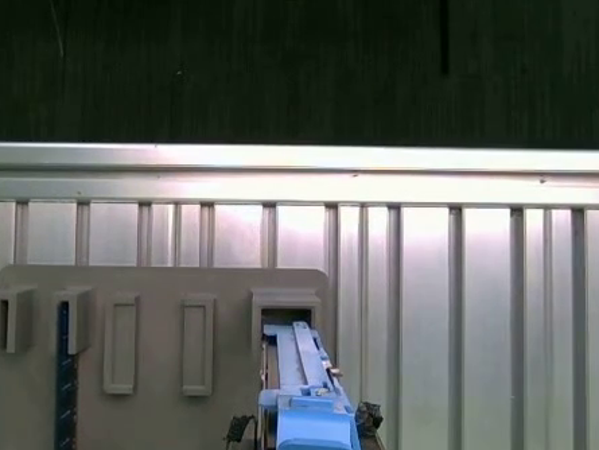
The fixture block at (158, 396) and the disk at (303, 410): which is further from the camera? The fixture block.
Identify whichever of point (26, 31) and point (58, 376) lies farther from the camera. Point (26, 31).
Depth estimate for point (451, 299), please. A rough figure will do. About 35 centimetres.
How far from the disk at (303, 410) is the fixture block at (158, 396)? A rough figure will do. About 21 centimetres.
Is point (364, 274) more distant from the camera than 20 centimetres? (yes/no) Yes.
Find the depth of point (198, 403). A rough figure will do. About 32 centimetres.
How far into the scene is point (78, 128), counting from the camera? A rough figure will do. About 112 centimetres.
